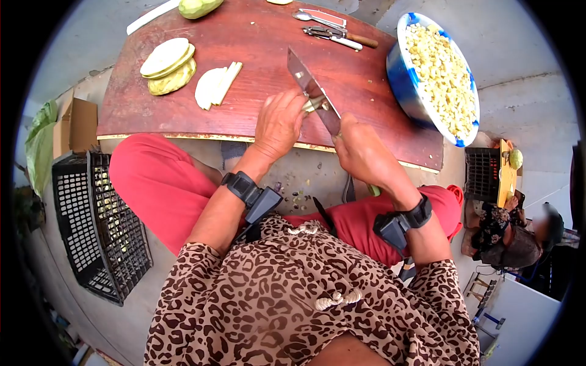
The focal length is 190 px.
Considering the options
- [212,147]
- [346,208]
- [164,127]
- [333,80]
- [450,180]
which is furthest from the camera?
[450,180]

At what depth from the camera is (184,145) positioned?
1.788 ft

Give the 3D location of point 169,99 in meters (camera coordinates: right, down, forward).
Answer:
(-0.268, -0.184, 0.282)

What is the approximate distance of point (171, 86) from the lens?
0.264 meters

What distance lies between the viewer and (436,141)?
460 millimetres

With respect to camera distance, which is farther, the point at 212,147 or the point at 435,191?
the point at 212,147

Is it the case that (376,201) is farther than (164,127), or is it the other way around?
(376,201)

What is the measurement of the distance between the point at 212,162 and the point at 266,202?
0.390m

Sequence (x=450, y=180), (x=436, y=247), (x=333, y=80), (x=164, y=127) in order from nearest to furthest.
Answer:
(x=436, y=247), (x=164, y=127), (x=333, y=80), (x=450, y=180)

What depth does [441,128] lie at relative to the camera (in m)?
0.304

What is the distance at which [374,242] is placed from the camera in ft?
1.157

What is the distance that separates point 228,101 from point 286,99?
12.0 cm

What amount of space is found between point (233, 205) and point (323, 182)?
17.35 inches

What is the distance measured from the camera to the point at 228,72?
295mm

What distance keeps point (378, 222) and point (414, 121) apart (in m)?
0.343

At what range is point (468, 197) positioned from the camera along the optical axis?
90.9 centimetres

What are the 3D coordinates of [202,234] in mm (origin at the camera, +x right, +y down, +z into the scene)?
(-149, 70, 252)

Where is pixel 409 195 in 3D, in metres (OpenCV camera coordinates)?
(0.148, 0.010, 0.224)

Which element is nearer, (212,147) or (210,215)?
(210,215)

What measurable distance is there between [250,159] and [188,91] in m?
0.203

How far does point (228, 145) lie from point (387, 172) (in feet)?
1.584

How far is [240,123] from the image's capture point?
32.9cm

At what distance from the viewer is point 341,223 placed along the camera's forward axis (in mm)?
406
